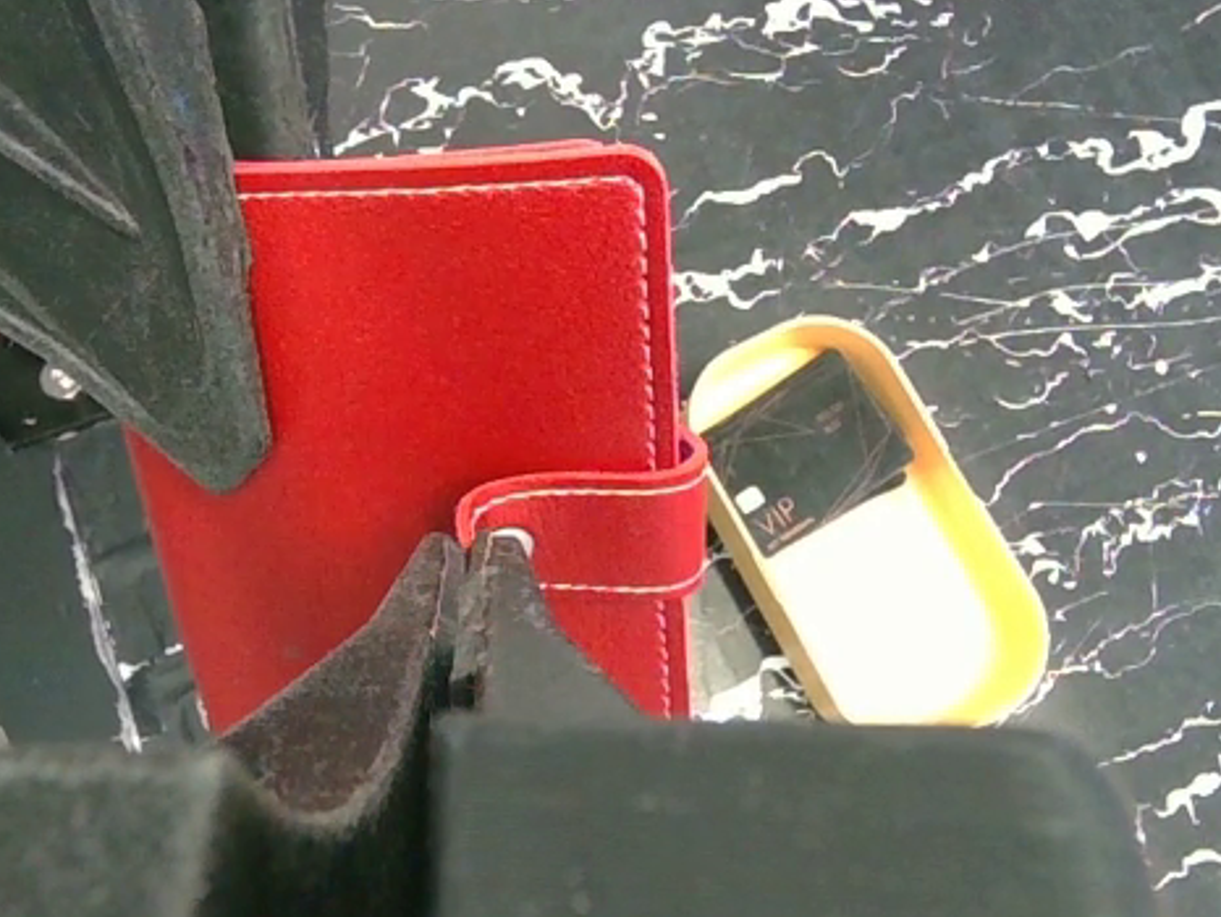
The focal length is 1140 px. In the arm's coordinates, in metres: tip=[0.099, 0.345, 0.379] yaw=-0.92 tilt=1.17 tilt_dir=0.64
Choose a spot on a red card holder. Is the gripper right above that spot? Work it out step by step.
Red card holder: pixel (457, 279)
Going straight down, the gripper lands at: (474, 706)
Error right in the image ≈ -0.001 m
Error up in the image ≈ 0.028 m
Image right, in the arm's axes = (cos(yaw), sin(yaw)) = (cos(-0.92), sin(-0.92)) = (0.606, -0.796)
Image up, in the arm's axes = (-sin(yaw), cos(yaw)) = (0.796, 0.606)
Move = error right · image right + error up · image up = -0.001 · (0.606, -0.796) + 0.028 · (0.796, 0.606) = (0.022, 0.018) m
Goal = tip + move = (0.099, 0.345) + (0.022, 0.018) = (0.121, 0.363) m
Distance to move = √(0.022² + 0.018²) = 0.028 m
Lined up (within 0.02 m)? 0.028 ≥ 0.02, so no
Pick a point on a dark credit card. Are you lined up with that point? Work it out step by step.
Dark credit card: pixel (813, 451)
Going straight down, the gripper lands at: (474, 706)
Error right in the image ≈ 0.150 m
Error up in the image ≈ 0.108 m
Image right, in the arm's axes = (cos(yaw), sin(yaw)) = (cos(-0.92), sin(-0.92)) = (0.606, -0.796)
Image up, in the arm's axes = (-sin(yaw), cos(yaw)) = (0.796, 0.606)
Move = error right · image right + error up · image up = 0.150 · (0.606, -0.796) + 0.108 · (0.796, 0.606) = (0.177, -0.054) m
Goal = tip + move = (0.099, 0.345) + (0.177, -0.054) = (0.276, 0.291) m
Distance to move = √(0.177² + (-0.054)²) = 0.185 m
Lined up (within 0.02 m)? 0.185 ≥ 0.02, so no
